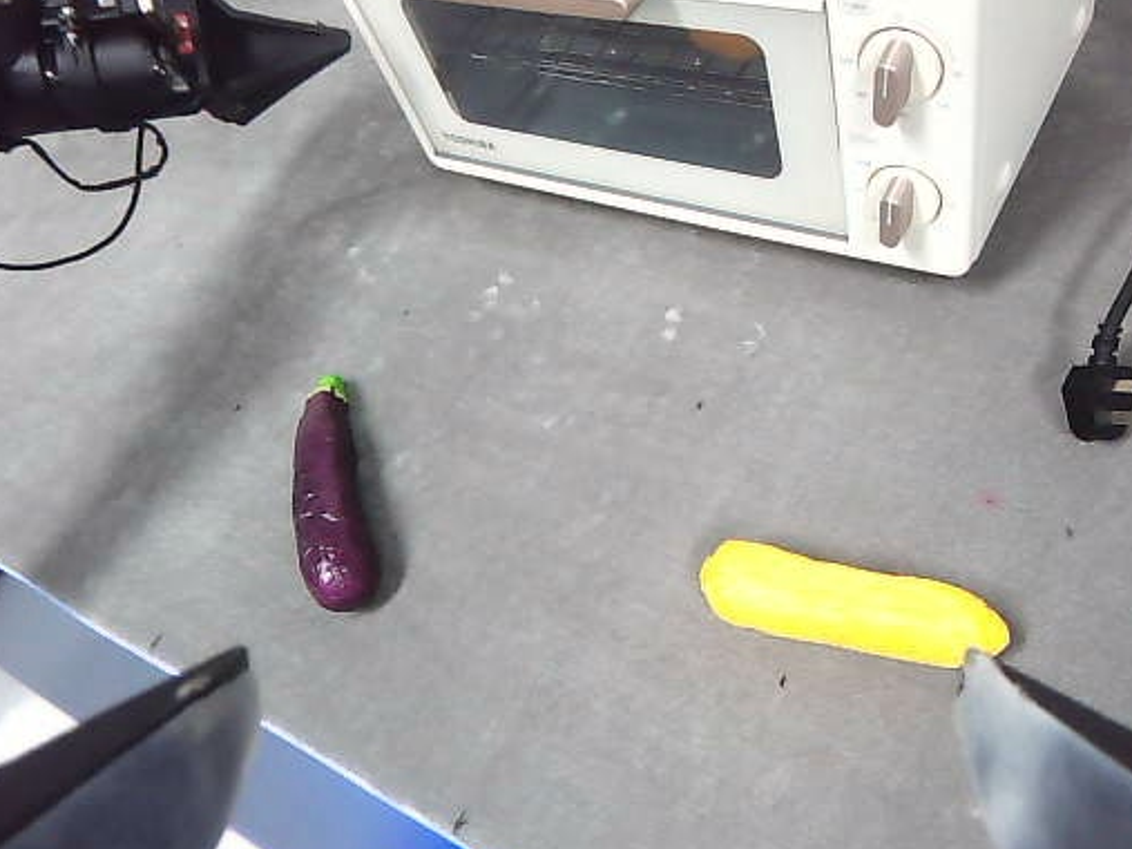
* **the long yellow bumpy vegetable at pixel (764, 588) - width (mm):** 33
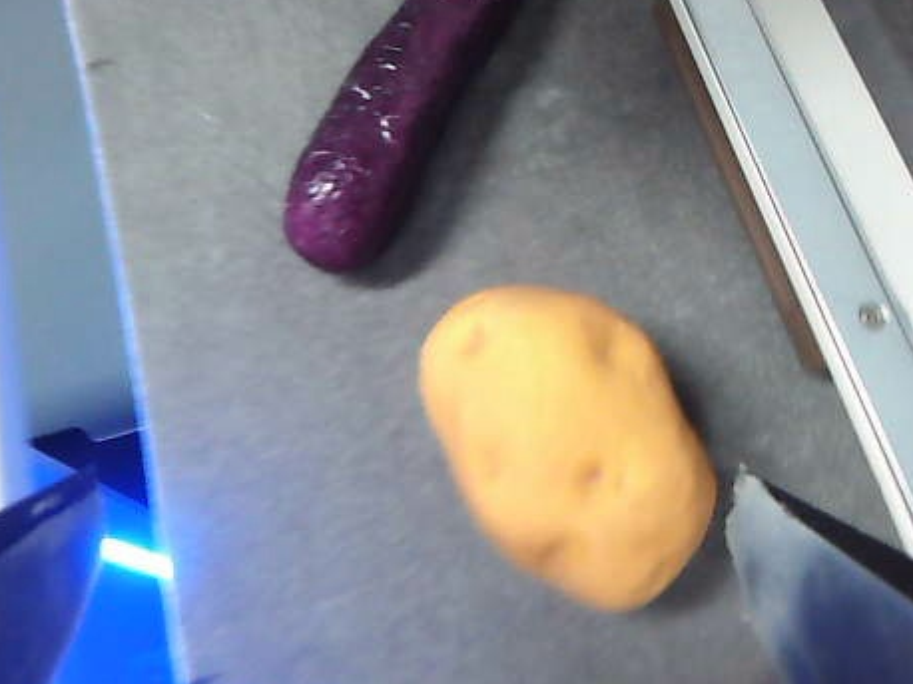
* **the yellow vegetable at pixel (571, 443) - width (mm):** 60
